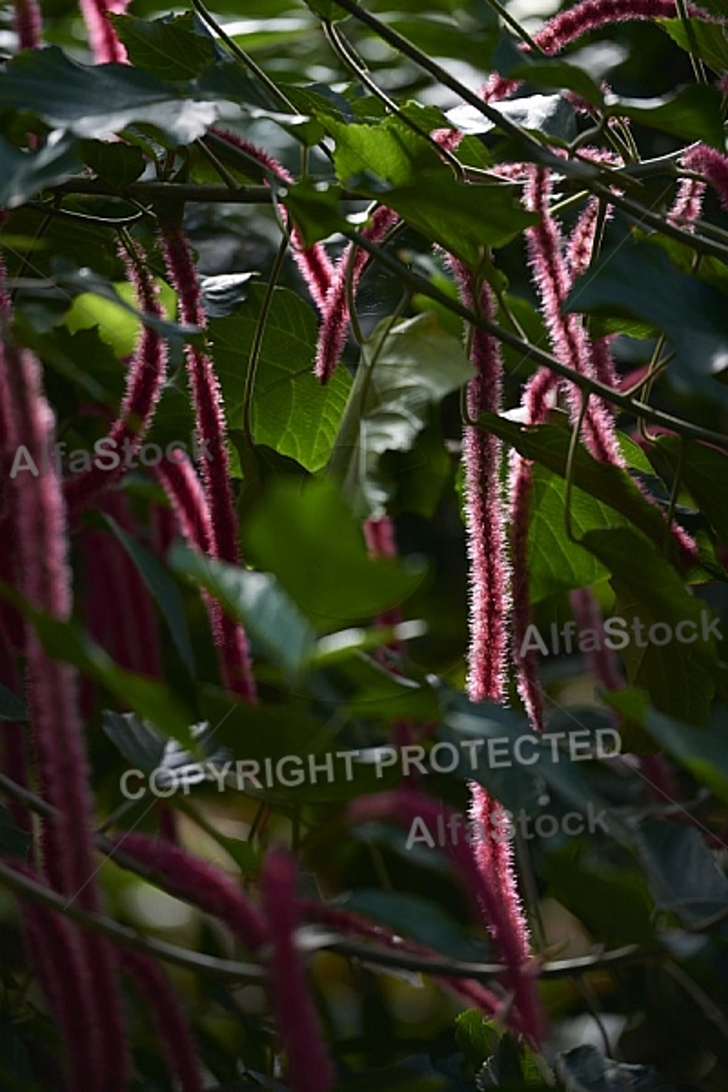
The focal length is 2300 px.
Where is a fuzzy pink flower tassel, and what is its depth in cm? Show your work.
Position in the image: (212, 446)
Endpoints: (171, 221), (244, 697)
Span in the image = √((244 - 171)² + (697 - 221)²) = 482 px
Real span ≈ 27.3 cm
Depth = focal length · real span / span in the image = 2300 · 27.3 / 482 = 130.3 cm
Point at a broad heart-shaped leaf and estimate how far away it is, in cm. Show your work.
Position in the image: (424, 186)
Endpoints: (317, 117), (510, 239)
Span in the image = √((510 - 317)² + (239 - 117)²) = 228 px
Real span ≈ 13.3 cm
Depth = focal length · real span / span in the image = 2300 · 13.3 / 228 = 134.2 cm
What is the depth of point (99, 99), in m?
1.283
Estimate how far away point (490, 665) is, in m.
1.299
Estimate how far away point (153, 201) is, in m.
1.506
